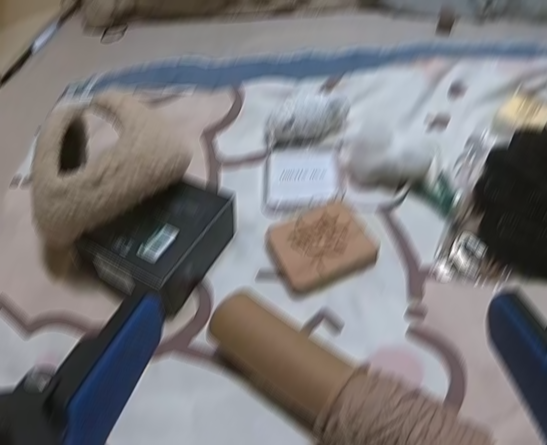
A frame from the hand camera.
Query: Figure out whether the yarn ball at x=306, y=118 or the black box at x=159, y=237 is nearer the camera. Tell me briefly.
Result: It's the black box.
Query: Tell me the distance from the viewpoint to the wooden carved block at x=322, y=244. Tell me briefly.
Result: It's 30.6 centimeters away.
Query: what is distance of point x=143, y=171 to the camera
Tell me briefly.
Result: 26.1 centimeters or so.
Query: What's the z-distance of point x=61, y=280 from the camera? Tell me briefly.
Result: The depth is 29.1 centimeters.
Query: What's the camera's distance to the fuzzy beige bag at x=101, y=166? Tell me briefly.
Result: Looks like 24.6 centimeters.
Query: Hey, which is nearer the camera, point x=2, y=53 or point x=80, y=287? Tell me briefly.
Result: I'd say point x=80, y=287.
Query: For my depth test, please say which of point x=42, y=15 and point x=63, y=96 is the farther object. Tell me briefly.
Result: I'd go with point x=42, y=15.
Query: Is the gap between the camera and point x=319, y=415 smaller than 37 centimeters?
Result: yes
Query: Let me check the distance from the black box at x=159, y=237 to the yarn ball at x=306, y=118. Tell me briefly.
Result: Best guess: 18.8 centimeters.
